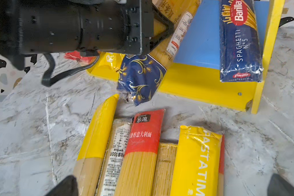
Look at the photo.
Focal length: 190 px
How much left-right adjustment before the fingers are lined up with the Barilla pack near <238, 28>?
A: left by 12.2cm
B: right by 12.2cm
B
Looking down the gripper's axis, how far ahead of the tips is the Barilla pack near <238, 28>?
A: 12.9cm
B: 19.0cm
C: 41.5cm
D: 28.1cm
D
